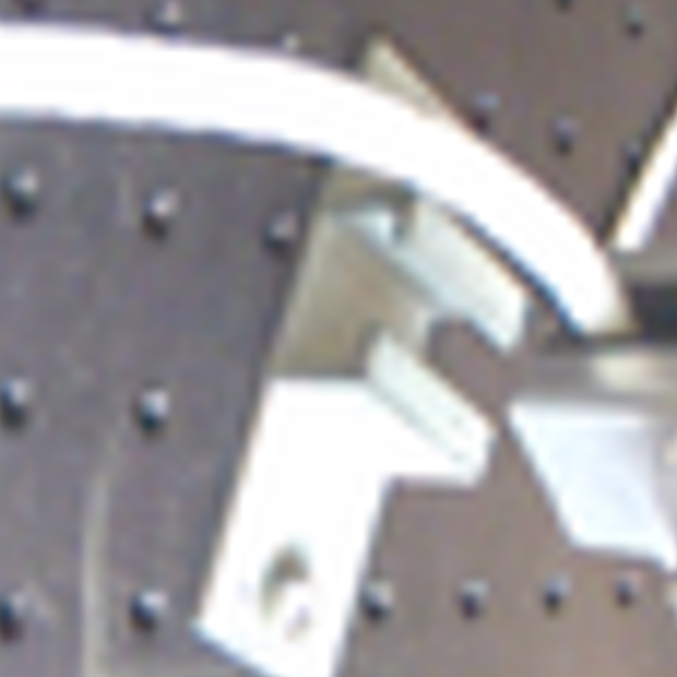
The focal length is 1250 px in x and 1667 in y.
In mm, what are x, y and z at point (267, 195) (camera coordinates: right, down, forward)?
(-13, -19, 222)

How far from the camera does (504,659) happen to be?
0.839ft

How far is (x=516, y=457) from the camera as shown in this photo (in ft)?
0.85

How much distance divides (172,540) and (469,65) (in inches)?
3.87

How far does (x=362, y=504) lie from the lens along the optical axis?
22.9 cm

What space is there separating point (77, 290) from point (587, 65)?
0.435 feet

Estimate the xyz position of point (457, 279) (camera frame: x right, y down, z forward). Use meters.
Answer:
(0.020, -0.007, 0.207)

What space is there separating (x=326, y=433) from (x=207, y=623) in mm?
35

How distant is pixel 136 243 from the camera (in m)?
0.20

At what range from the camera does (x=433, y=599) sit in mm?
244

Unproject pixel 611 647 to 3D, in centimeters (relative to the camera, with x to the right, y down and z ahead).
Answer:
(6.3, 5.3, 27.7)

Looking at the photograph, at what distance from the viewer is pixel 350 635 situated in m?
0.23

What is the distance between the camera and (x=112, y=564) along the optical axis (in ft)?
0.66

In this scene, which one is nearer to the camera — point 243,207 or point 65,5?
point 65,5

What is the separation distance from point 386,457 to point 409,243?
3.5 cm

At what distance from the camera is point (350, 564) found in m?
0.23

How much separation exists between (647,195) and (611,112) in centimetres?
1.7

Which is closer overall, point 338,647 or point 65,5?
point 65,5

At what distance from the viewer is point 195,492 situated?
0.693 ft

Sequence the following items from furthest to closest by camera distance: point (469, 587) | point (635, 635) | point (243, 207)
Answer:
1. point (635, 635)
2. point (469, 587)
3. point (243, 207)

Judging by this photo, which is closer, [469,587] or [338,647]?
[338,647]

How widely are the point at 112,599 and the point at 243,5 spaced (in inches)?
3.21

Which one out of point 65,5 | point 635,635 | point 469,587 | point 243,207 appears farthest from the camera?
point 635,635
